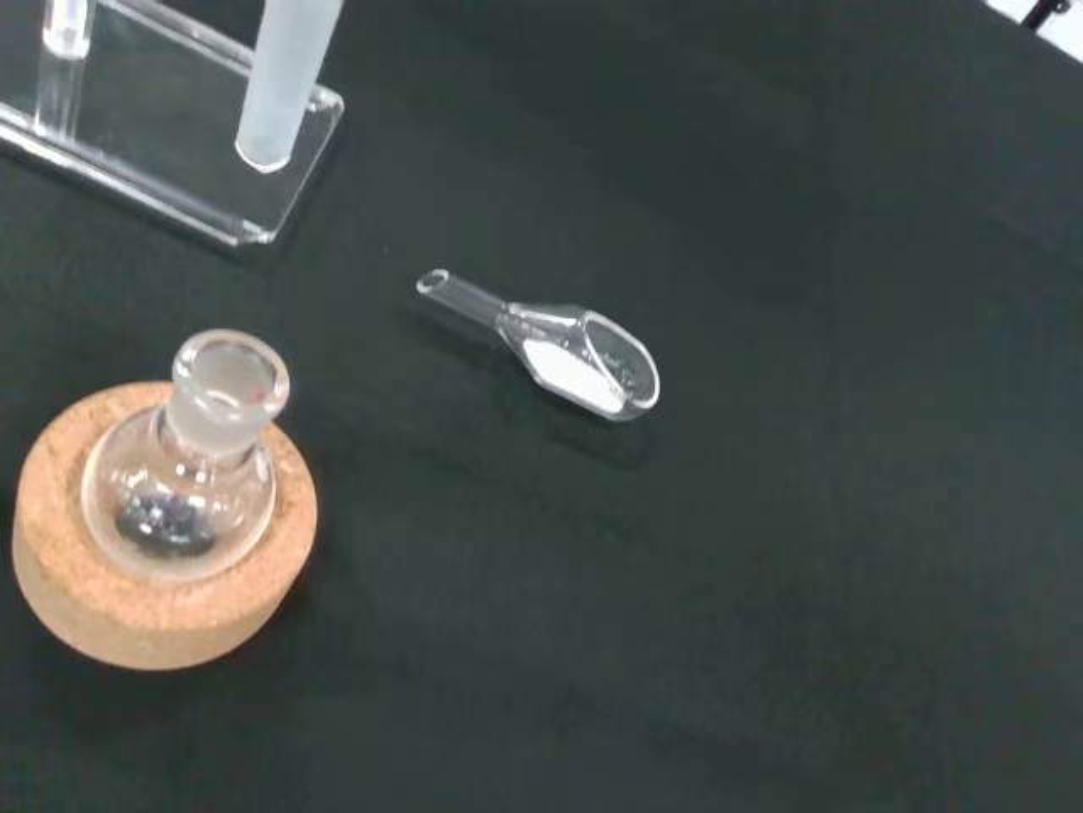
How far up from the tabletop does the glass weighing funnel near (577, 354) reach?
2.7 centimeters
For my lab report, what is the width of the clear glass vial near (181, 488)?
4.6 centimeters
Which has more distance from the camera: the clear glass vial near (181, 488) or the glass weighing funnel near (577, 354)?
the glass weighing funnel
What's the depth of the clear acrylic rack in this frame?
40.0 centimeters
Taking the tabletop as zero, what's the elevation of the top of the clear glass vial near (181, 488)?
9.1 centimeters
